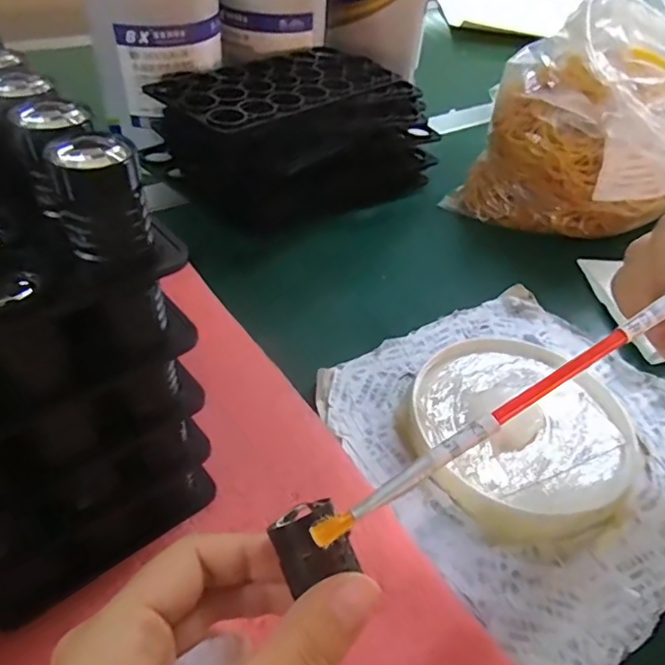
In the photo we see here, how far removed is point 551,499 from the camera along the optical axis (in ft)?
0.86

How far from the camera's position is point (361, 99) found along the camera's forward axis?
43.3cm

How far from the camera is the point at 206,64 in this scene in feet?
1.49

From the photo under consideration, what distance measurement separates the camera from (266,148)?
393mm

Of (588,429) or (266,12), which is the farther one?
(266,12)

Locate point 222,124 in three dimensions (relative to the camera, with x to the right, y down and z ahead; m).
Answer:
(-0.075, -0.141, 0.367)

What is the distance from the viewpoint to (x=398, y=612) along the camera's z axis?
0.22 m

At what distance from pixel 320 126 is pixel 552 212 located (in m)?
0.20

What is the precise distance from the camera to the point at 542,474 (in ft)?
0.91

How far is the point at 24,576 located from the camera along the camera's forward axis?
200 millimetres

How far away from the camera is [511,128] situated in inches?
17.03

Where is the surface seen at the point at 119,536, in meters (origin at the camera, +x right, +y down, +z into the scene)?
(-0.088, 0.085, 0.225)

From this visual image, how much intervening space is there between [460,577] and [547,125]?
0.33m

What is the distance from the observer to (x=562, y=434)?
0.972 ft

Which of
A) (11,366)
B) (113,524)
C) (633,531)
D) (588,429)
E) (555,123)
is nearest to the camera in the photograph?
(11,366)

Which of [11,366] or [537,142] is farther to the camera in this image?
[537,142]

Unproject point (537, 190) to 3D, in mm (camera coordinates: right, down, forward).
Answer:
(165, -114, 435)

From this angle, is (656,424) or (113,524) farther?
(656,424)

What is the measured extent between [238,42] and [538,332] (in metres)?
0.37

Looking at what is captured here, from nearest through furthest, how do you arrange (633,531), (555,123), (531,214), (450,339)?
(633,531), (450,339), (555,123), (531,214)

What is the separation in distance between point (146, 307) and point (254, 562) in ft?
0.30

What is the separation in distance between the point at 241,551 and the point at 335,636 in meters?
0.04

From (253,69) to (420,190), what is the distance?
0.18m
